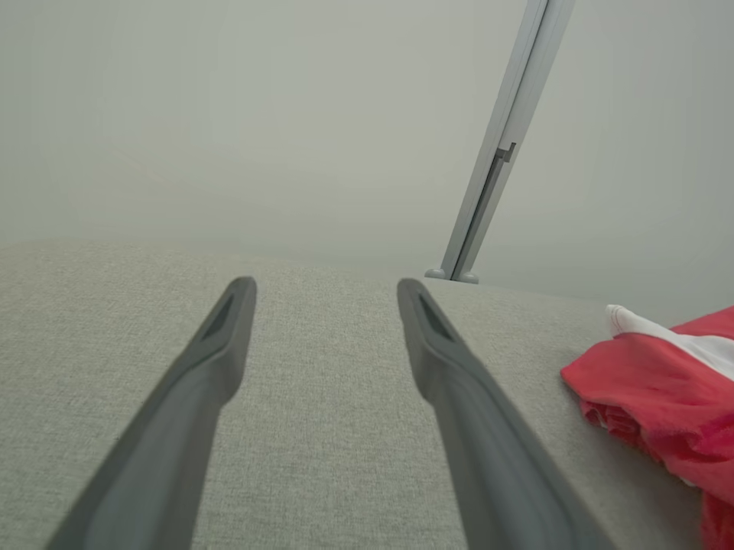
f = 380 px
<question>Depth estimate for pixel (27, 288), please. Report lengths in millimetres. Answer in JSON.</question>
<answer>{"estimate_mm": 299}</answer>
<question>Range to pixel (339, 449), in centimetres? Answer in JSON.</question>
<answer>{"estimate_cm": 22.3}</answer>
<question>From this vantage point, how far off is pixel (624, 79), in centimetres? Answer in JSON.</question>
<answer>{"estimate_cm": 61.0}</answer>
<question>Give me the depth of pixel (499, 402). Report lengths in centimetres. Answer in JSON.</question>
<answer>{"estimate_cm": 7.0}</answer>
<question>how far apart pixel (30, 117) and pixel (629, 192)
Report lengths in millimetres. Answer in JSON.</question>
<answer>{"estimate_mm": 1082}</answer>
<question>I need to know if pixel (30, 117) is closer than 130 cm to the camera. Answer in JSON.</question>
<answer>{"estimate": true}</answer>
